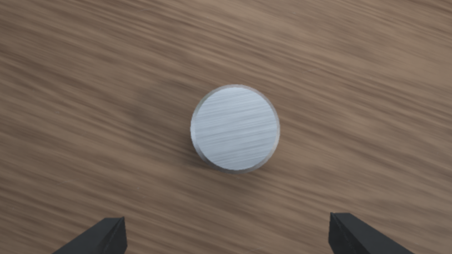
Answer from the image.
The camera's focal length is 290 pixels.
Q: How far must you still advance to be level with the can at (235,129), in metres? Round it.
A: Around 0.15 m
